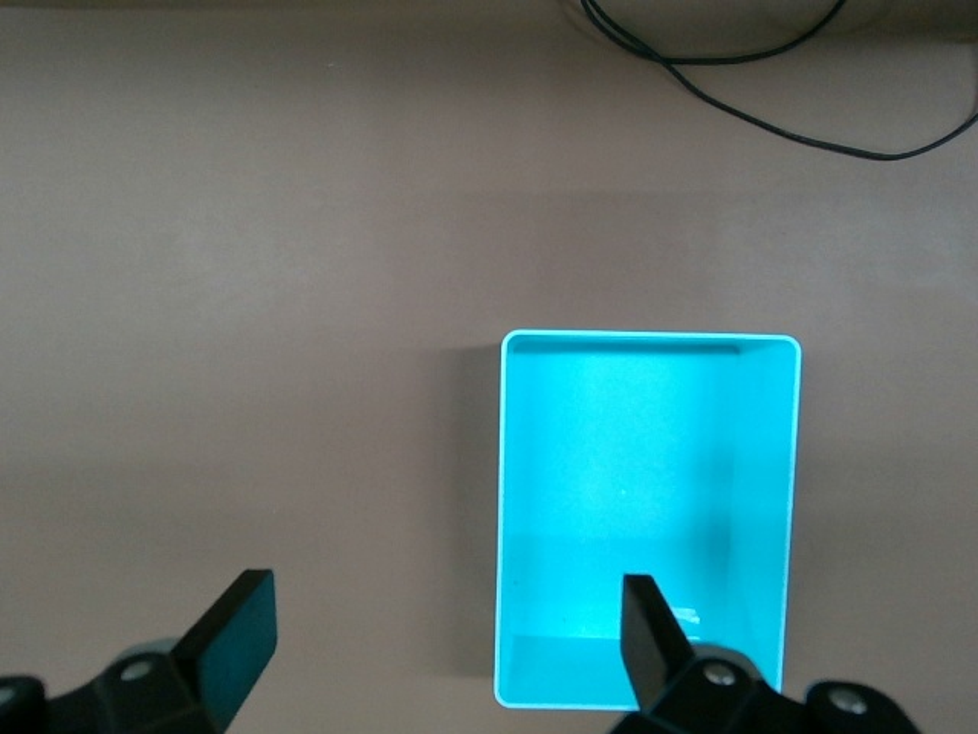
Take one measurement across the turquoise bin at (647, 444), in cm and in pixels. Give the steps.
Physical size ≈ 26.2 cm
Edge pixels: (499, 518), (788, 524)
Size in the image = √((788 - 499)² + (524 - 518)²) = 289 px
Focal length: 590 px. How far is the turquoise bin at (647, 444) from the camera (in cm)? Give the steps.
Distance from the camera = focal length · physical size / size in the image = 590 · 26.2 / 289 = 53.5 cm
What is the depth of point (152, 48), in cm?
57.1
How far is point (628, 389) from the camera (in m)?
0.58
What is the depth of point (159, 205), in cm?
58.0
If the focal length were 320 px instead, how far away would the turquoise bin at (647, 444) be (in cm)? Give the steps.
Distance from the camera = focal length · physical size / size in the image = 320 · 26.2 / 289 = 29.0 cm
